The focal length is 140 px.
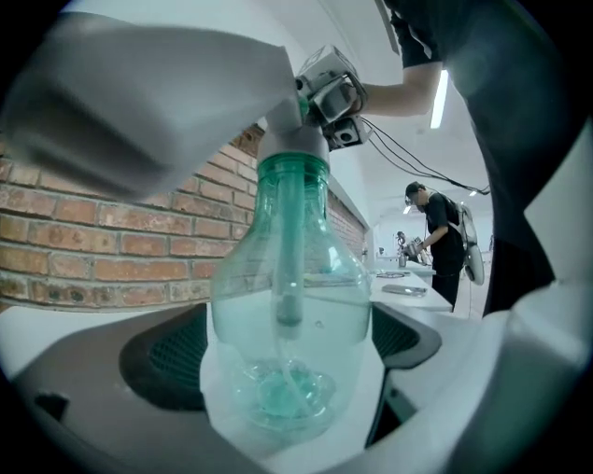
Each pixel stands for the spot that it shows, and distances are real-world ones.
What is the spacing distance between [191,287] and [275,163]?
383 millimetres

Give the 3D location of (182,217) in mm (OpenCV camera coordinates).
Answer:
(-293, -49, 302)

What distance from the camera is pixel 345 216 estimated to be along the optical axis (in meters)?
1.58

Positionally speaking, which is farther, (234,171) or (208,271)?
(234,171)

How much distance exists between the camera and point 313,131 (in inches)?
3.88

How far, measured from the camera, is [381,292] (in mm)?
443

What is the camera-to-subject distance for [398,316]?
7.2 cm

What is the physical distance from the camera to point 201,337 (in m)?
0.08

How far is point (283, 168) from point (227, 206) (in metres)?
0.39

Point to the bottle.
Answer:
(288,316)

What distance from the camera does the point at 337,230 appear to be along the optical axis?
133.1cm

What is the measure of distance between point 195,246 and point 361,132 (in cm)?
43.9

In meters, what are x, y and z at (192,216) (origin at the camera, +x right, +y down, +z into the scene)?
(-0.278, -0.054, 0.326)

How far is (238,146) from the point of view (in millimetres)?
452

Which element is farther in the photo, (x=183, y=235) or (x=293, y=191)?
(x=183, y=235)

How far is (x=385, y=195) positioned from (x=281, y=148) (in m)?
3.70

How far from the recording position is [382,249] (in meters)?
3.92

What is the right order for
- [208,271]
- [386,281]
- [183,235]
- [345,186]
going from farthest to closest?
[345,186]
[386,281]
[208,271]
[183,235]
